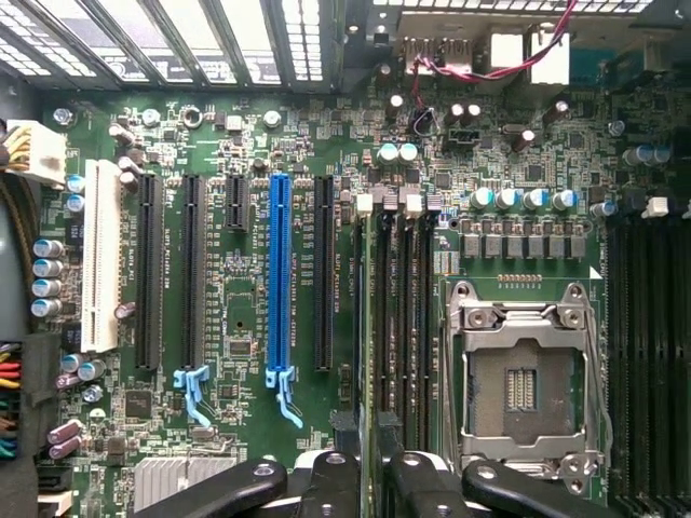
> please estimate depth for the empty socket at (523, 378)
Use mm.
about 206 mm
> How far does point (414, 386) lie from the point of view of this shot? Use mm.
about 203 mm
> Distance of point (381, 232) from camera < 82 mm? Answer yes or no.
no
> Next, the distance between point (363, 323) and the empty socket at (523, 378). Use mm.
about 83 mm
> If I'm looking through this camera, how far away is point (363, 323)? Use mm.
about 201 mm
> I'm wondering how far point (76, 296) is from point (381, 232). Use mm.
about 149 mm
